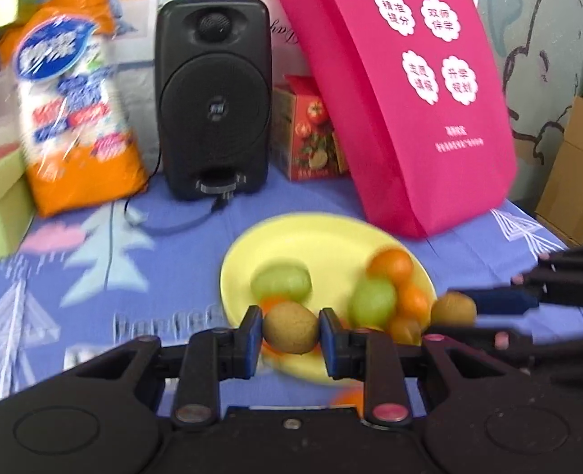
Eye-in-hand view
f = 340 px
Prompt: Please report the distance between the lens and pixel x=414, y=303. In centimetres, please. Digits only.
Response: 25.5

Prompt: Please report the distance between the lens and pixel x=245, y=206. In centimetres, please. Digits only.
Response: 38.0

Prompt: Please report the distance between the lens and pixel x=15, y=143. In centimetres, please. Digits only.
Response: 32.3

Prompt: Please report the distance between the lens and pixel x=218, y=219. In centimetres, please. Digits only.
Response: 35.6

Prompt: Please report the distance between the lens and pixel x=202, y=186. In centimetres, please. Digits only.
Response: 37.6

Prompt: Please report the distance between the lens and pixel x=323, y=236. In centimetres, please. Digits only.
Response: 34.5

